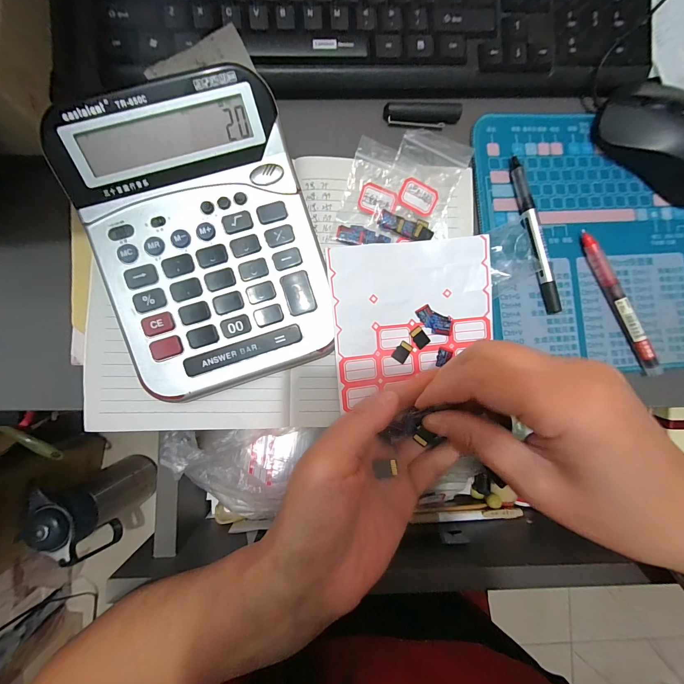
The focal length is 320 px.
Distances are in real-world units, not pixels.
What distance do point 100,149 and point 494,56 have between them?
0.281m

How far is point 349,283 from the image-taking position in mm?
219

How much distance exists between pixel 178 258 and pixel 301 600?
8.13 inches

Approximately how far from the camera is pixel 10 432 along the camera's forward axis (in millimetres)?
703

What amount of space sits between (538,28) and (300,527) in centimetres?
37.7

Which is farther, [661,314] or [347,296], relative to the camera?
[661,314]

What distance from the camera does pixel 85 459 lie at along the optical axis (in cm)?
84.4

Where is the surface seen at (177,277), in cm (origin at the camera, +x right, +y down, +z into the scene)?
(-10.7, -4.1, 20.4)

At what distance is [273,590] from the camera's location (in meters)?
0.151

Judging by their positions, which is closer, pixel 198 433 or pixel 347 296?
pixel 347 296

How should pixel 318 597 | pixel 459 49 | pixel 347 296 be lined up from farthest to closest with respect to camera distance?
1. pixel 459 49
2. pixel 347 296
3. pixel 318 597

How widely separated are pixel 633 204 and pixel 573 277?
8.2 centimetres

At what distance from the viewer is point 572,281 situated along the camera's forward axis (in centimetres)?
25.0

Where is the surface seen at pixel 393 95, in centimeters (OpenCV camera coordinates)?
(3.9, -18.8, 24.8)

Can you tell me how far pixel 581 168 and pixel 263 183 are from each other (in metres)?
0.251

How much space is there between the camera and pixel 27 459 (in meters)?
0.718

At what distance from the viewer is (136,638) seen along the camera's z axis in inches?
7.46

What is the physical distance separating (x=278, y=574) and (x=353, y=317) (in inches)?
5.95

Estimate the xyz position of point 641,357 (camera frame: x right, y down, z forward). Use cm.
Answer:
(22.6, 1.2, 24.3)

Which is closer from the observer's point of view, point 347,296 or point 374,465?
point 374,465

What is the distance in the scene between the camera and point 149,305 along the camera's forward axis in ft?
0.658

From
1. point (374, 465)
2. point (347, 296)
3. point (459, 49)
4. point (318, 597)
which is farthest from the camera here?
point (459, 49)

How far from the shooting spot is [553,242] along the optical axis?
251mm
